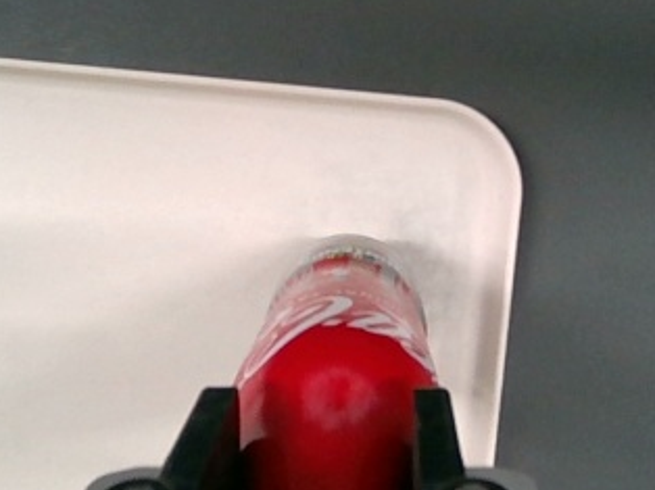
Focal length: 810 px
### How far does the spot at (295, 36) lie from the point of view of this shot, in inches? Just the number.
12.2

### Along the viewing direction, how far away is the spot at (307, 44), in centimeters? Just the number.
30.9

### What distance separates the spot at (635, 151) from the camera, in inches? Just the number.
12.1

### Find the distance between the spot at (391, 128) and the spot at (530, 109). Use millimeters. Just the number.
55

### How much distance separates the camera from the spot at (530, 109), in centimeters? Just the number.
30.8

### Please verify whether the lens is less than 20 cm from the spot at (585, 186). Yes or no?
No

